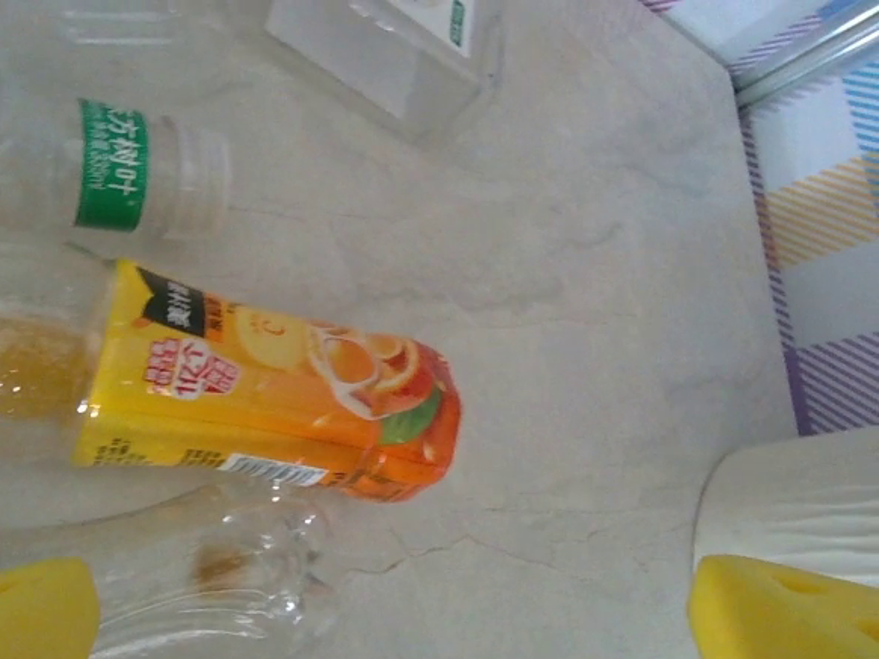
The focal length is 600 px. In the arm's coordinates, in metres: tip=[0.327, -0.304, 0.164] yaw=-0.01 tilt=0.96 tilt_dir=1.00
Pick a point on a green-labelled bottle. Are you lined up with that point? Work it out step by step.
Green-labelled bottle: at (126, 182)
Spot straight below the gripper: (140, 572)
Error right in the image ≈ -0.031 m
Error up in the image ≈ 0.115 m
Image right, in the arm's axes = (cos(yaw), sin(yaw)) = (cos(-0.01), sin(-0.01)) = (1.000, -0.010)
Image up, in the arm's axes = (-sin(yaw), cos(yaw)) = (0.010, 1.000)
Move = error right × image right + error up × image up = -0.031 × (1.000, -0.010) + 0.115 × (0.010, 1.000) = (-0.030, 0.115) m
Goal = tip + move = (0.327, -0.304) + (-0.030, 0.115) = (0.297, -0.189) m
Length of the move = √((-0.030)² + 0.115²) = 0.119 m
Lined up (within 0.02 m)? 0.119 ≥ 0.02, so no
